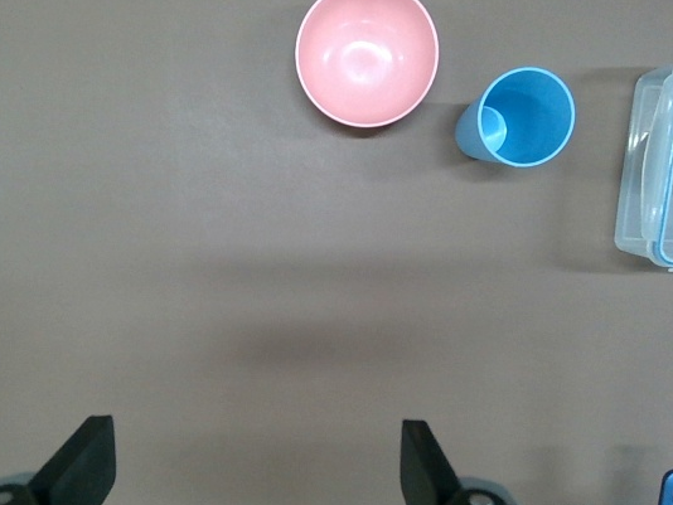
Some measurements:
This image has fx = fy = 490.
Would the blue cup be on the left or right hand side of a person facing the camera head-on? left
Which side should I shove the blue cup from, right or left, so it slides out of the frame across the closer side edge? left
